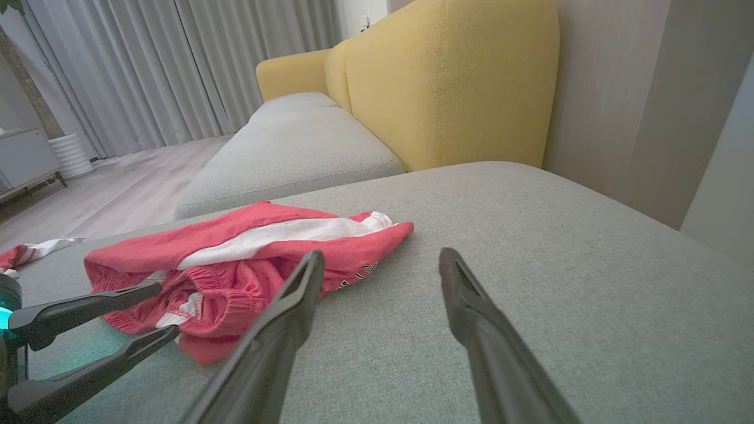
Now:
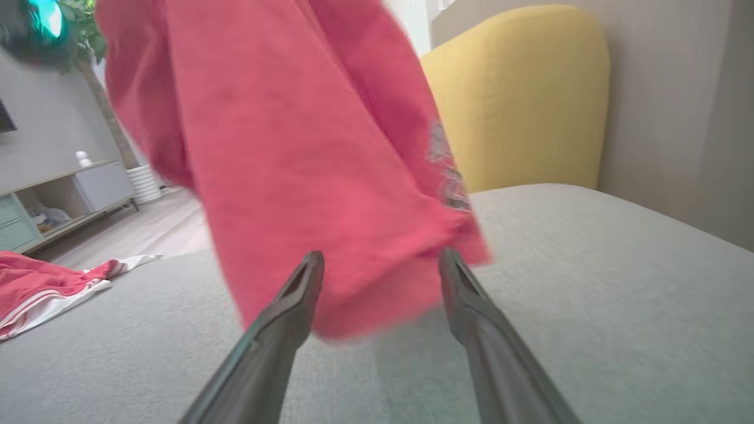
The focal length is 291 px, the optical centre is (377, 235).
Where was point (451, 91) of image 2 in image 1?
[405, 61]
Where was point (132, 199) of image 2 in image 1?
[57, 173]
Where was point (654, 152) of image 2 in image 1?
[595, 132]
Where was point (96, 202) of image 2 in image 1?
[13, 177]
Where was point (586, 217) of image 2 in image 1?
[528, 195]
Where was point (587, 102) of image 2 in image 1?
[537, 80]
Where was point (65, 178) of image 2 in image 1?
out of view
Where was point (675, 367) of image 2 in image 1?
[601, 344]
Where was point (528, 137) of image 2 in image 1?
[480, 113]
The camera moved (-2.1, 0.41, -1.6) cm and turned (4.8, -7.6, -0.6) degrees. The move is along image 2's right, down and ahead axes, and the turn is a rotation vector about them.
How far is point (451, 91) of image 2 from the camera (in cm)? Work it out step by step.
In image 1: (405, 61)
Lens distortion: small
Corrected for the turn = (405, 61) rotated by (-4.8, 7.6, 0.6) degrees = (444, 90)
Shift in x = 444 - 451 = -7 px, too small to triangulate
Depth by eye ≈ 69.9 cm
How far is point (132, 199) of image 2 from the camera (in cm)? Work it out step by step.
In image 1: (57, 173)
Lens distortion: too large to triangulate
Depth by eye ≈ 265.6 cm
